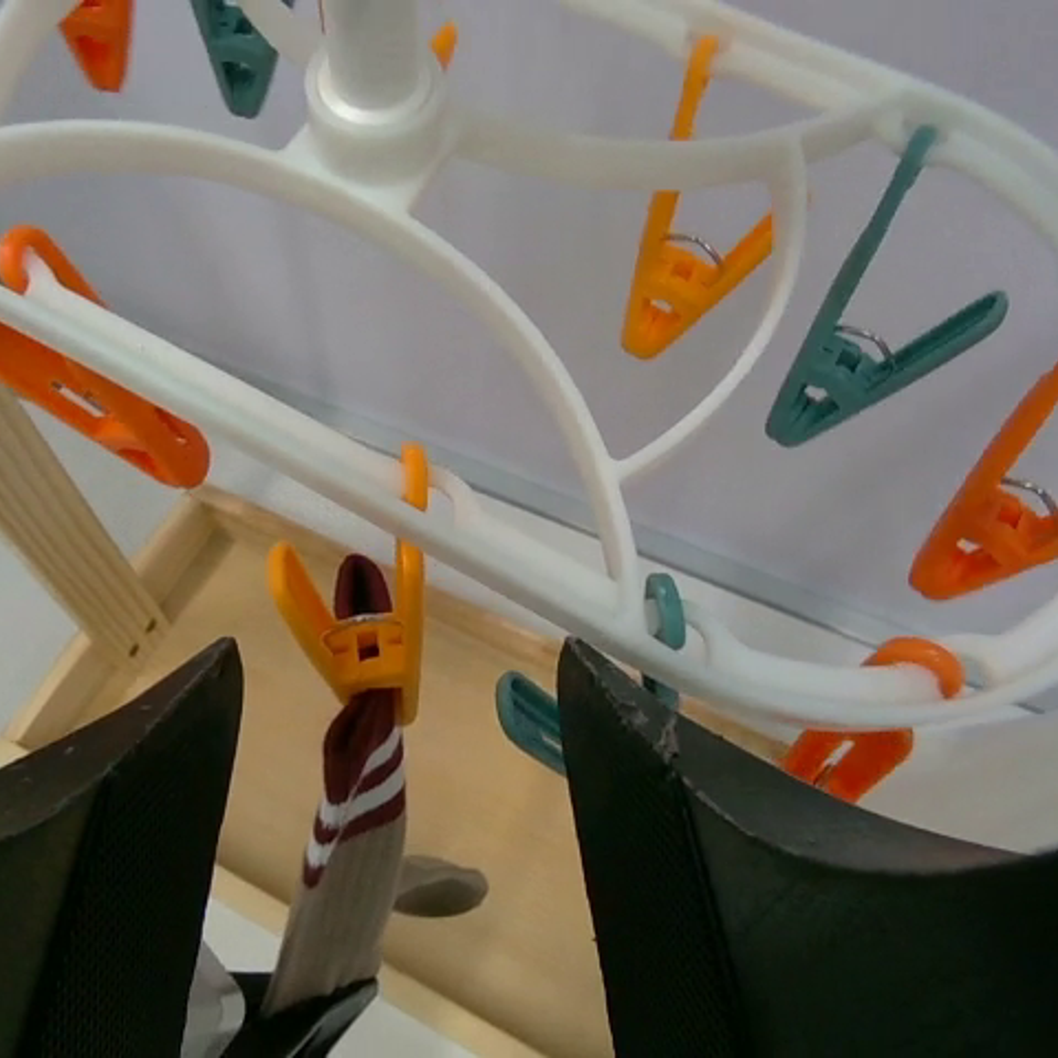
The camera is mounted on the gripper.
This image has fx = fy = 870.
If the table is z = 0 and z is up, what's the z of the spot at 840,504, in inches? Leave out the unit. 3.9
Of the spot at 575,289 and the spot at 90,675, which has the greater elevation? spot at 575,289
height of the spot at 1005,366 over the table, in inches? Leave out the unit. 9.7
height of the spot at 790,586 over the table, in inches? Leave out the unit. 0.0
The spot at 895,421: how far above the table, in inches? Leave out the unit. 7.3
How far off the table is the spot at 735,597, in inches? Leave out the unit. 0.0
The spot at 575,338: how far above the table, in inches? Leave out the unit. 6.5
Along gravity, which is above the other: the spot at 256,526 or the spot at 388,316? spot at 388,316
